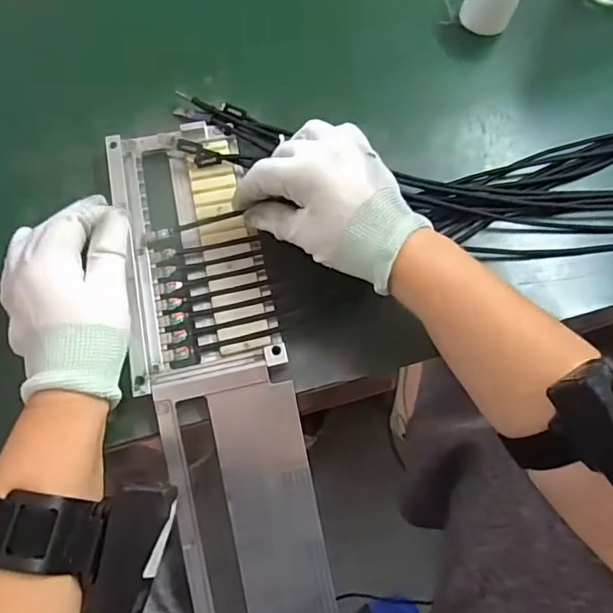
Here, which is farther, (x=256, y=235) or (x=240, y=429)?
(x=256, y=235)

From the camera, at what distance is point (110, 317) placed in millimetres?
328

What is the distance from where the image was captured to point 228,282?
0.379m

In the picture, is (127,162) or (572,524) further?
(127,162)

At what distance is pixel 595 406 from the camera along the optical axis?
265 mm

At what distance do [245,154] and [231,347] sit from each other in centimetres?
15.8

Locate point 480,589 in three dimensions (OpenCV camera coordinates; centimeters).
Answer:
(11.9, 19.1, 39.3)

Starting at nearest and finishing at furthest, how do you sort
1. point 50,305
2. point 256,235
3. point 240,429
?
point 50,305 → point 240,429 → point 256,235

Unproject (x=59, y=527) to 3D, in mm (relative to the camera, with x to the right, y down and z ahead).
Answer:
(-126, 111, 286)

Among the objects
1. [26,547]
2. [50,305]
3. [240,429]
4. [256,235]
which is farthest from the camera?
[256,235]

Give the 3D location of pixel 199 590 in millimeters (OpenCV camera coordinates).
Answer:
(-68, 176, 359)

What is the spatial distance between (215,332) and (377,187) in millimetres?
144

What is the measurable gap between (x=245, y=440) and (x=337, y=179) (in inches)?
6.92

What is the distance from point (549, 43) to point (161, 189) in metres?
0.387

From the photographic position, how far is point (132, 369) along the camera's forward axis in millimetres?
346

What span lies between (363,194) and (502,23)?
0.291 metres

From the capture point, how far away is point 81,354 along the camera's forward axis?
318 millimetres

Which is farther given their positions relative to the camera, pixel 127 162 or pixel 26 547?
pixel 127 162

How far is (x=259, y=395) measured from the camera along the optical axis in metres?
0.355

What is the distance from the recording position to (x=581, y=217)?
1.417 ft

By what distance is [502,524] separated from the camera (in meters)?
0.381

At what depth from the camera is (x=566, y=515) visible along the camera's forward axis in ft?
1.111

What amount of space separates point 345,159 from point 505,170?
17.7cm
